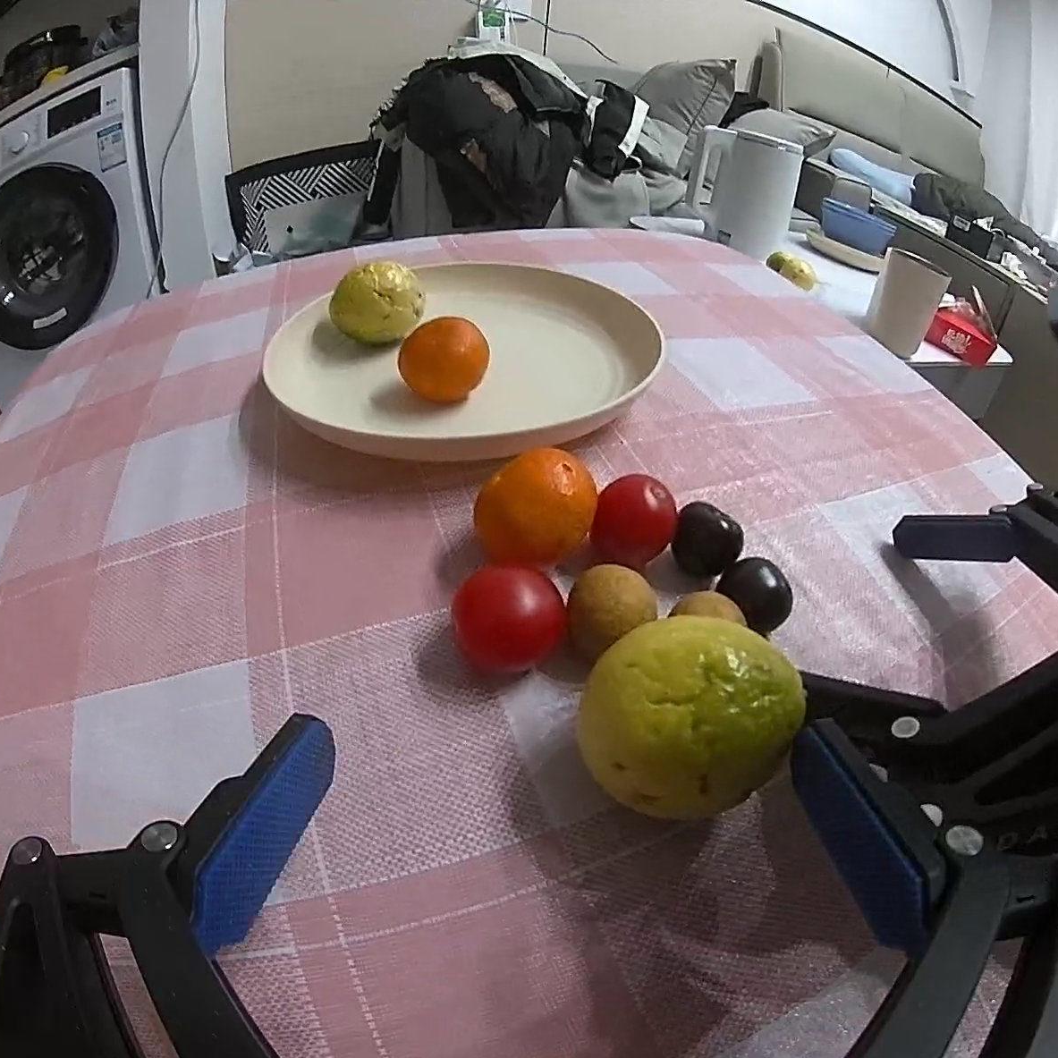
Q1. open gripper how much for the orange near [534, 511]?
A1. 4.0 centimetres

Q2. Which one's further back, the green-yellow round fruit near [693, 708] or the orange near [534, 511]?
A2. the orange

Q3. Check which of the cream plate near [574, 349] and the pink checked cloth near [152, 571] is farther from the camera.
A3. the cream plate

